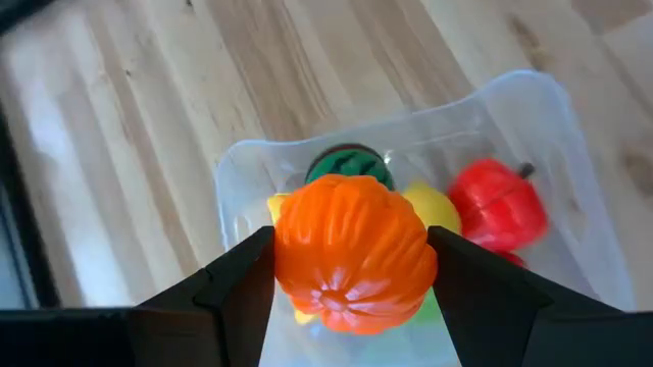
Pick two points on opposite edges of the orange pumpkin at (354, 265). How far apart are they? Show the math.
Real size: about 4.6 cm
Edges: (351, 331), (360, 176)
Apparent size = sqrt((360 - 351)^2 + (331 - 176)^2) = 155 px
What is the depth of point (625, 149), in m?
0.231
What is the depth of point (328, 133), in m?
0.274
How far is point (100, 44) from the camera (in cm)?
33.0
